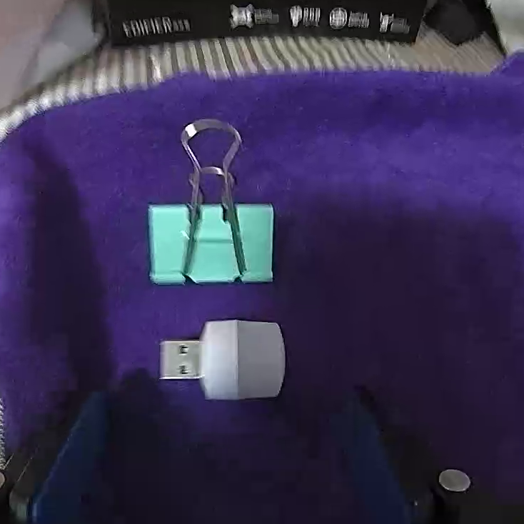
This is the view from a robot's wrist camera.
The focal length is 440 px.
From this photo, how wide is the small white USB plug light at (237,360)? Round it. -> Around 2 cm across.
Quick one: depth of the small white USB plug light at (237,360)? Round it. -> Roughly 12 cm from the viewpoint.
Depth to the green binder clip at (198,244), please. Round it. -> Close to 15 cm.
